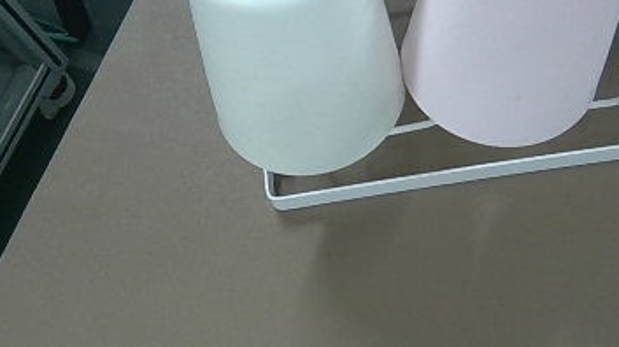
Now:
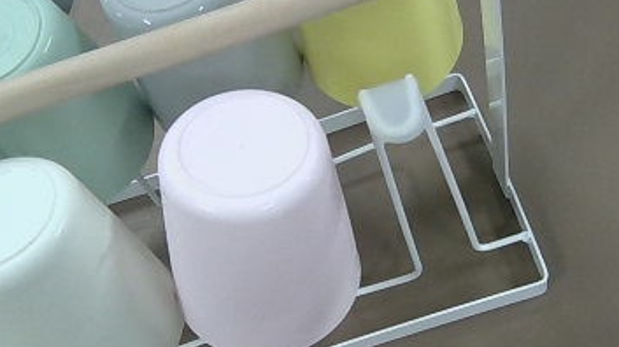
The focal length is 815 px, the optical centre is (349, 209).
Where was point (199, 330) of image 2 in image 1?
[431, 107]
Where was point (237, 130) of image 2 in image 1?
out of view
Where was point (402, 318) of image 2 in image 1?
[599, 142]
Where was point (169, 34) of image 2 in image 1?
out of view
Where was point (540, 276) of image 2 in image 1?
out of view
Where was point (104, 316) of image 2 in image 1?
[356, 66]
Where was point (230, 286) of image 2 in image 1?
[499, 55]
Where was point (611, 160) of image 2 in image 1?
out of view
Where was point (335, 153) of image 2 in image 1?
out of view
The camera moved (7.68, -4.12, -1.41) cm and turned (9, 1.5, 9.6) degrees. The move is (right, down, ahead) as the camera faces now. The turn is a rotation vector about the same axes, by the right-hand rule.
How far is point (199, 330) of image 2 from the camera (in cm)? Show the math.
Same point in image 1: (431, 107)
Lens distortion: small
Without the rotation = (431, 107) rotated by (-9, -1.5, -9.6) degrees = (402, 225)
Disparity in x = 402 − 199 = 203 px
Pixels from centre = 402 − 349 = 53 px
Depth = (focal length × move right − pixels from centre × move ahead) ÷ disparity = (815 × 7.68 − 53 × (-1.41)) ÷ 203 = (6259.2 − (-74.73)) ÷ 203 = 6333.93 ÷ 203 = 31.2 cm
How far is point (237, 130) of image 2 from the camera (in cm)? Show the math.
Same point in image 1: out of view, so can't triangulate
Depth ≈ 27.2 cm
